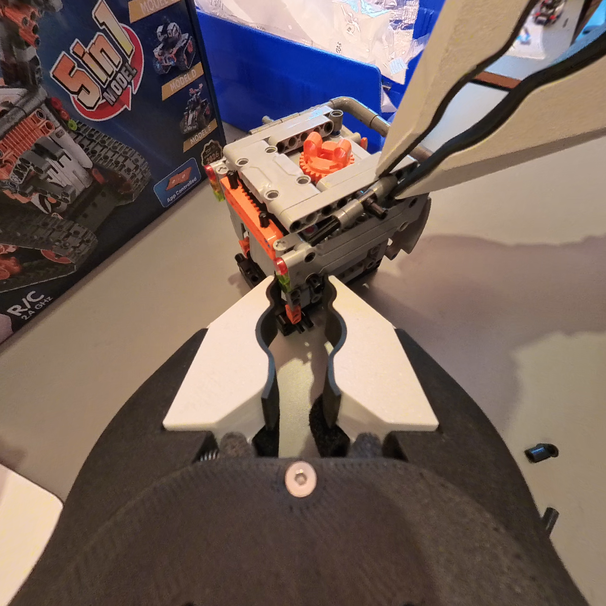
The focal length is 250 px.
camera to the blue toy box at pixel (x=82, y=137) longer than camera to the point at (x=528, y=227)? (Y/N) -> N
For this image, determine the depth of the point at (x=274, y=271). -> The depth is 13.8 centimetres.
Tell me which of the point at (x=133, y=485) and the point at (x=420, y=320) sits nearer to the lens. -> I'd say the point at (x=133, y=485).
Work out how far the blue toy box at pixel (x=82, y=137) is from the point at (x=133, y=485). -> Looks like 21.8 centimetres.
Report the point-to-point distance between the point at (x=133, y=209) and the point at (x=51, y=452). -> approx 19.0 centimetres
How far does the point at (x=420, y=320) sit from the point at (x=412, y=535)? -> My estimate is 18.1 centimetres.
